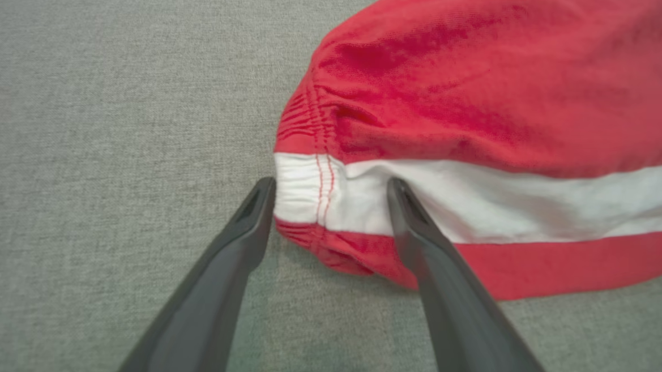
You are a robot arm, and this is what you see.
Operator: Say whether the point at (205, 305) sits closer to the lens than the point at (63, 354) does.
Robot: Yes
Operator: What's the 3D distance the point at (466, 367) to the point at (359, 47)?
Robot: About 9.8 centimetres
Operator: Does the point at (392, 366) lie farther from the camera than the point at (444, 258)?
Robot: Yes
